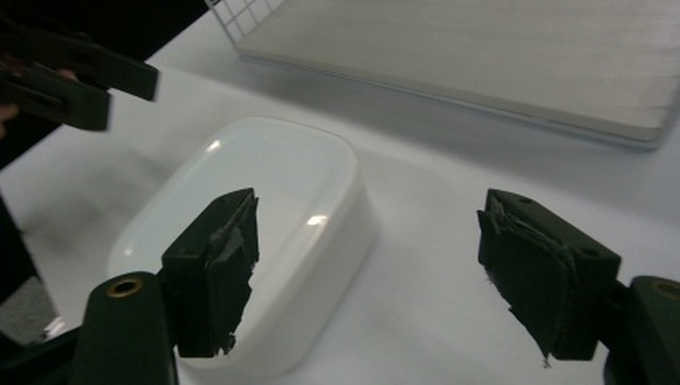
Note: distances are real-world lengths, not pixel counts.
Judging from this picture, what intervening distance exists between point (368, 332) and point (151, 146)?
0.962 feet

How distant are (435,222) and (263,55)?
269 mm

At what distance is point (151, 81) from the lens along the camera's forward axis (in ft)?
0.811

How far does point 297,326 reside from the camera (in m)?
0.186

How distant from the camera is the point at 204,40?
46.5 centimetres

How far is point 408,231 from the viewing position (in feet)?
0.696

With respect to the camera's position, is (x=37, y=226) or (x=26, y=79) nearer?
(x=26, y=79)

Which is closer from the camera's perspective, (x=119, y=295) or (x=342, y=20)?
(x=119, y=295)

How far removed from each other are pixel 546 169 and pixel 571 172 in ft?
0.043

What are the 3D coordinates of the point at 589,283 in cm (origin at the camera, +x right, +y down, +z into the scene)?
(4.8, 1.8, 6.6)

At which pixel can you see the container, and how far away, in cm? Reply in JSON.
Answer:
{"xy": [292, 175], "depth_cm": 17.9}

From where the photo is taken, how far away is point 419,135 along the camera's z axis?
252mm

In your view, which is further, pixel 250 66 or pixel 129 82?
pixel 250 66

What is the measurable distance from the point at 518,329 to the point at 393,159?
5.10 inches

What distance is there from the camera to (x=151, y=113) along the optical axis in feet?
1.295

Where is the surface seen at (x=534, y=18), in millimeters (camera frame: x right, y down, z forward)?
(148, -131, 262)

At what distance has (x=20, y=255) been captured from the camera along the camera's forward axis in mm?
315

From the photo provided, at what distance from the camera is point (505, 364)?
159 millimetres
